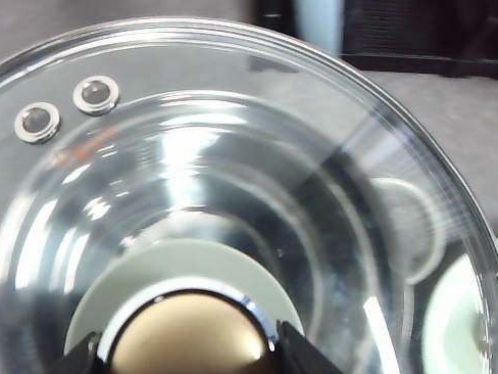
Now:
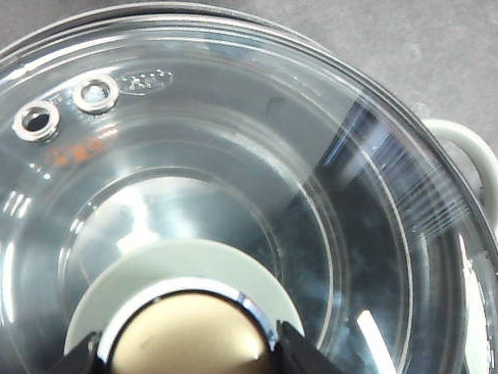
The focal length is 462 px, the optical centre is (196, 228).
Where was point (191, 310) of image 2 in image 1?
moved
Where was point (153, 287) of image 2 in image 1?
moved
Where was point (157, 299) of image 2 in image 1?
moved
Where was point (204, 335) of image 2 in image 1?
moved
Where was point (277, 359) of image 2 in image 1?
on the gripper
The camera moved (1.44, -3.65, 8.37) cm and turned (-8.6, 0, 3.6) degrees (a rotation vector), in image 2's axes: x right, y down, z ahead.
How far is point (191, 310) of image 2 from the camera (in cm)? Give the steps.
Same point in image 1: it moved, so can't triangulate
Estimated depth: about 11.0 cm
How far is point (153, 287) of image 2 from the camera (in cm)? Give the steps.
Same point in image 1: it moved, so can't triangulate
Estimated depth: about 11.2 cm
